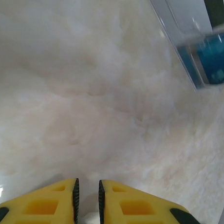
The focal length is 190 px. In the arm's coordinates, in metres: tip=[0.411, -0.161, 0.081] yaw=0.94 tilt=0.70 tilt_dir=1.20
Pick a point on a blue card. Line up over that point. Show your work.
Blue card: pixel (218, 58)
Where the gripper would land: (33, 144)
Gap right in the image ≈ 0.204 m
Gap up in the image ≈ 0.065 m
Image right, in the arm's axes = (cos(yaw), sin(yaw)) = (cos(0.94), sin(0.94)) = (0.590, 0.808)
Image up, in the arm's axes = (-sin(yaw), cos(yaw)) = (-0.808, 0.590)
Move = gap right × image right + gap up × image up = 0.204 × (0.590, 0.808) + 0.065 × (-0.808, 0.590) = (0.068, 0.203) m
Target = tip + move = (0.411, -0.161) + (0.068, 0.203) = (0.479, 0.042) m
Distance to move = √(0.068² + 0.203²) = 0.214 m
Lined up before the move (within 0.02 m)? 0.214 ≥ 0.02, so no
